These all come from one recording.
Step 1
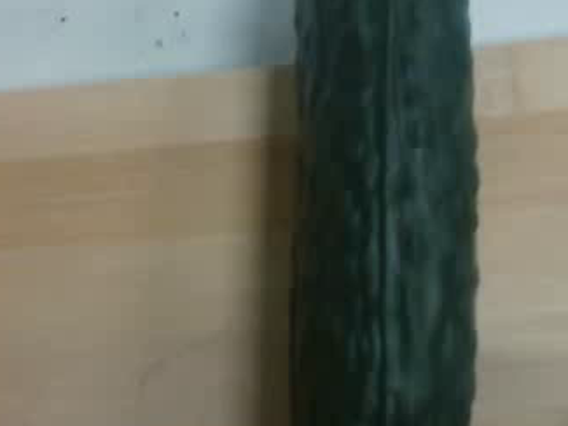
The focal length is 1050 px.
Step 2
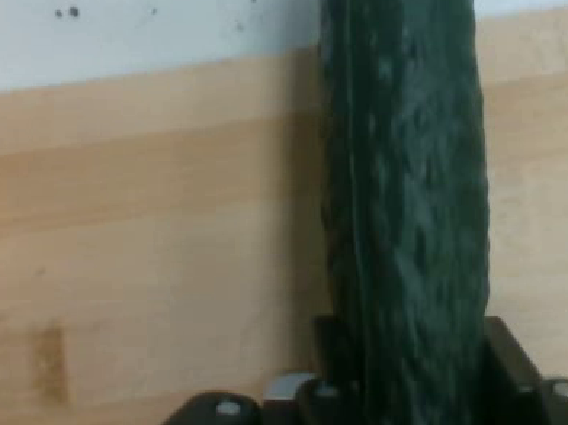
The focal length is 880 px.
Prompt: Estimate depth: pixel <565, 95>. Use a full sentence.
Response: Pixel <565, 95> lies at roughly 254 millimeters from the camera.

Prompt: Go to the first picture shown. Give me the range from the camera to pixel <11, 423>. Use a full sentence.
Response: From where the picture was taken, pixel <11, 423> is about 250 millimeters away.

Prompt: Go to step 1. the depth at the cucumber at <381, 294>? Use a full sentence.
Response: The scene depth at the cucumber at <381, 294> is 201 millimeters.

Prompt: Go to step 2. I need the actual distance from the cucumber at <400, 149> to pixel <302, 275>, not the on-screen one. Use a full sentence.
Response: As the crow flies, the cucumber at <400, 149> to pixel <302, 275> is 87 millimeters.

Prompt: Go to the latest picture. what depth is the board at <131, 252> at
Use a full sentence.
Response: From where the picture was taken, the board at <131, 252> is about 251 millimeters away.

